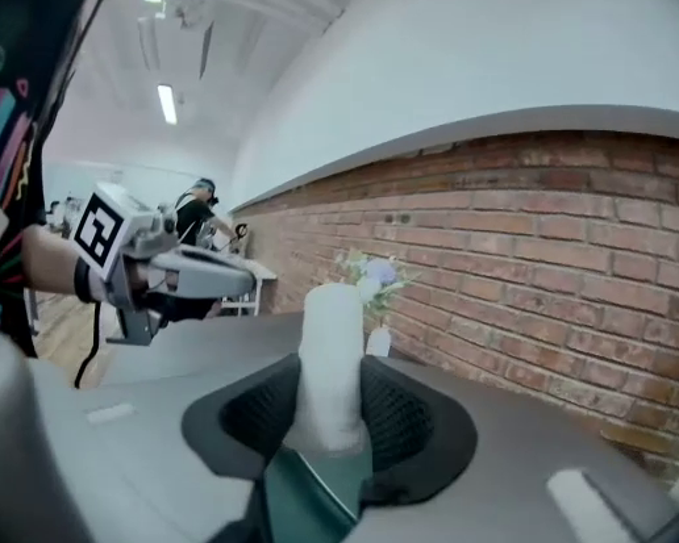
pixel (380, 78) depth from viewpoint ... 0.529 meters
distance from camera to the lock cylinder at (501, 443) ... lock cylinder not found
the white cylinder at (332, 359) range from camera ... 0.104 meters
